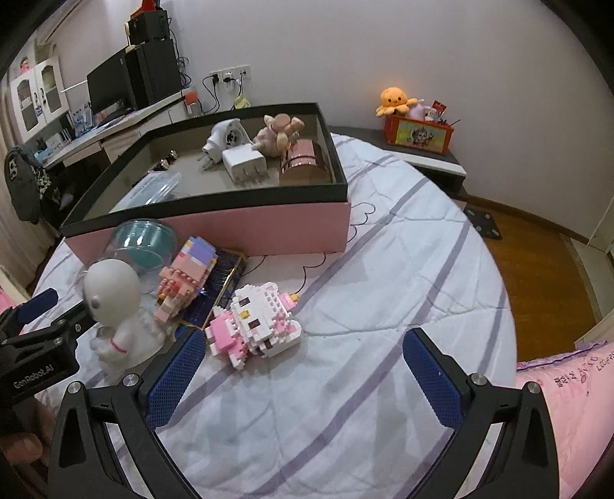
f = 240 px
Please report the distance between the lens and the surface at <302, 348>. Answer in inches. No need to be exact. The depth of the surface at <302, 348> is 5 inches.
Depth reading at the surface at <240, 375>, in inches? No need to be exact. The estimated depth of the surface at <240, 375> from the camera is 5 inches.
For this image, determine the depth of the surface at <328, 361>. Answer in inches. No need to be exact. The surface at <328, 361> appears at a camera distance of 5 inches.
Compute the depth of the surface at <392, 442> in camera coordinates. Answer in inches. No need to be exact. The camera is separated from the surface at <392, 442> by 4 inches.
